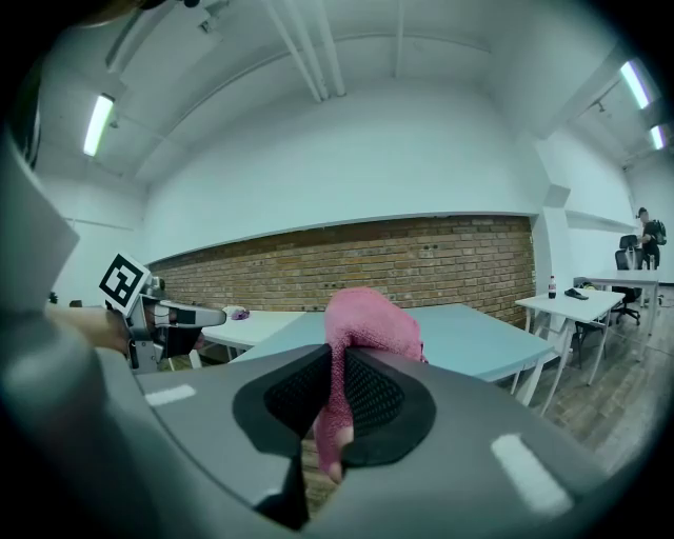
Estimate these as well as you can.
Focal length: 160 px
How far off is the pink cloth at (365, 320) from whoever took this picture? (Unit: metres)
roughly 0.100 m

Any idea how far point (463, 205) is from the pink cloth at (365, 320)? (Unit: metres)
roughly 1.235 m

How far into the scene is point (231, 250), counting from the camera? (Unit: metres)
roughly 1.435 m

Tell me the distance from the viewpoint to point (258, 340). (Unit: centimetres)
roughly 69.3 cm

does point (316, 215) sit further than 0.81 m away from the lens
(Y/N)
Y

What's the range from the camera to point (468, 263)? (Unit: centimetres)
roughly 100.0 cm

